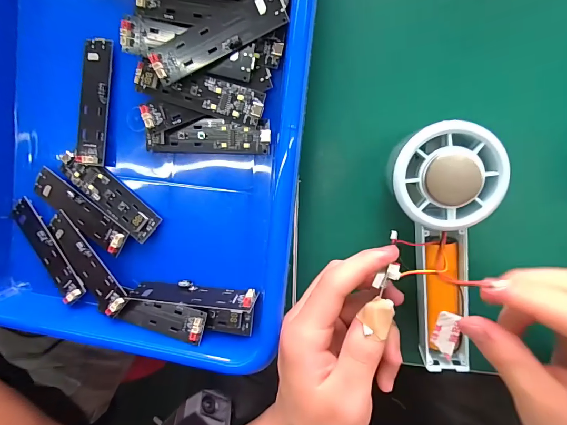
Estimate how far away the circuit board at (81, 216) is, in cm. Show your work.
Edge pixels: (37, 176), (122, 247)
True span ≈ 8.4 cm
Span in the image = √((122 - 37)² + (247 - 176)²) = 111 px
Focal length ≈ 350 px
Depth = focal length × true span / span in the image = 350 × 8.4 / 111 = 26.5 cm
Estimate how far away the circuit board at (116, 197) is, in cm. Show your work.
Edge pixels: (64, 154), (153, 232)
True span ≈ 8.8 cm
Span in the image = √((153 - 64)² + (232 - 154)²) = 118 px
Depth = focal length × true span / span in the image = 350 × 8.8 / 118 = 26.1 cm
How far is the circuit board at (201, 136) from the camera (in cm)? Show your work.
Edge pixels: (146, 135), (270, 137)
True span ≈ 8.7 cm
Span in the image = √((270 - 146)² + (137 - 135)²) = 124 px
Depth = focal length × true span / span in the image = 350 × 8.7 / 124 = 24.6 cm
